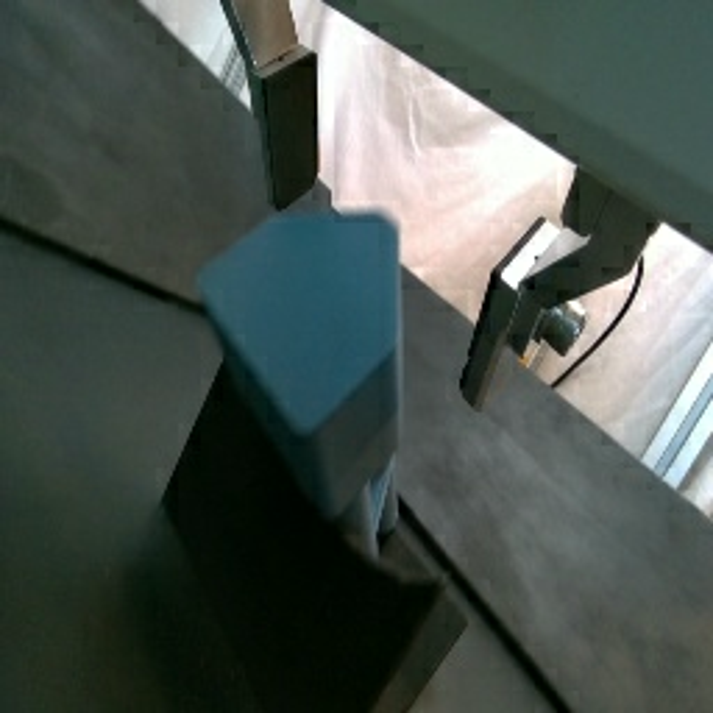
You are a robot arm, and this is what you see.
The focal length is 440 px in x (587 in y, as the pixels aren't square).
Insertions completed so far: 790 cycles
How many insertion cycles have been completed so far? 790 cycles
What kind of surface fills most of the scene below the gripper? A flat, dark grey surface
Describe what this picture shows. A blue, angular-topped object stands at a dark block on a grey surface, with two gripper fingers and pale, wrinkled sheeting behind.
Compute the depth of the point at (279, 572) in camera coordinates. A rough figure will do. 167 millimetres.
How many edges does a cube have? 12 edges
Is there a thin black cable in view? Yes, a thin black cable curves down on the right side.
